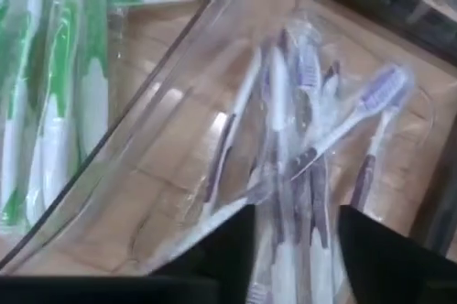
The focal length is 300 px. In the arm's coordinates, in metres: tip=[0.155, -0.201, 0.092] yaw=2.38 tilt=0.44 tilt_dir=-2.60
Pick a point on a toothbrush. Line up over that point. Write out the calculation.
Toothbrush: pixel (56, 145)
Spot straight below the gripper: (273, 204)
Gap right in the image ≈ -0.115 m
Gap up in the image ≈ 0.032 m
Image right, in the arm's axes = (cos(yaw), sin(yaw)) = (cos(2.38), sin(2.38)) = (-0.724, 0.690)
Image up, in the arm's axes = (-sin(yaw), cos(yaw)) = (-0.690, -0.724)
Move = gap right * image right + gap up * image up = -0.115 * (-0.724, 0.690) + 0.032 * (-0.690, -0.724) = (0.061, -0.103) m
Goal = tip + move = (0.155, -0.201) + (0.061, -0.103) = (0.216, -0.304) m
Length of the move = sqrt(0.061^2 + (-0.103)^2) = 0.120 m
Lined up already (within 0.02 m)? 0.120 >= 0.02, so no
